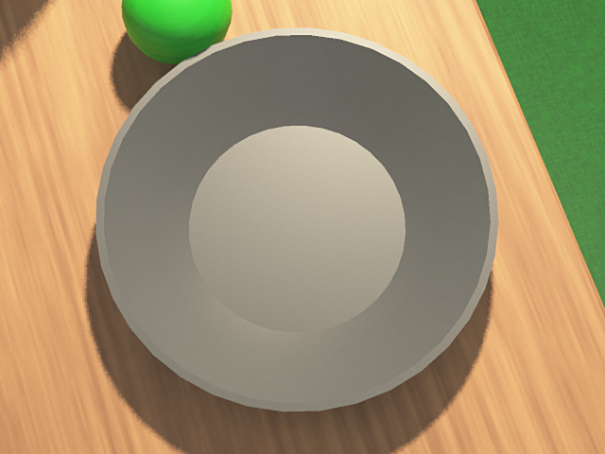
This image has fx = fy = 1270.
**Question:** More than 110 centimetres between the camera and the spot at pixel (227, 7)? (Y/N)
**Answer:** N

**Question:** How far from the camera would you say the spot at pixel (33, 4) is? Reply in plain English.
**Answer:** Roughly 51.7 centimetres.

**Question:** The spot at pixel (385, 183) and the plate located at (297, 219): distance? Reply in plain English.
**Answer:** The distance is about 3.7 centimetres.

**Question:** Estimate depth: the plate located at (297, 219). Reply in plain English.
**Answer:** Looks like 48.6 centimetres.

**Question:** Please estimate how far the spot at pixel (237, 216) lies from the spot at pixel (33, 4). Reply in plain English.
**Answer:** ~12.5 centimetres

**Question:** What distance is the spot at pixel (425, 212) from the camera at? Reply in plain English.
**Answer:** That's 48.2 centimetres.

**Question:** How far would I have to move to get from the spot at pixel (425, 212) to the spot at pixel (227, 7) in a straight line? Reply in plain English.
**Answer:** I get 10.9 centimetres.

